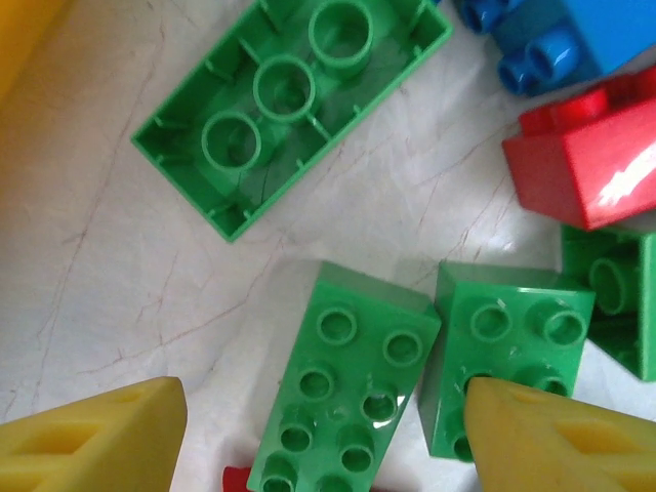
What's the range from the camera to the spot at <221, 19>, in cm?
10.1 cm.
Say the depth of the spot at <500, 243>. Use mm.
108 mm.
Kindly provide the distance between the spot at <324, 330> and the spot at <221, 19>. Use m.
0.082 m.
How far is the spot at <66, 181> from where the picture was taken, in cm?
11.3 cm.
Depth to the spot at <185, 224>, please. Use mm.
113 mm.
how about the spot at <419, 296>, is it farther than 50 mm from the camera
Yes.
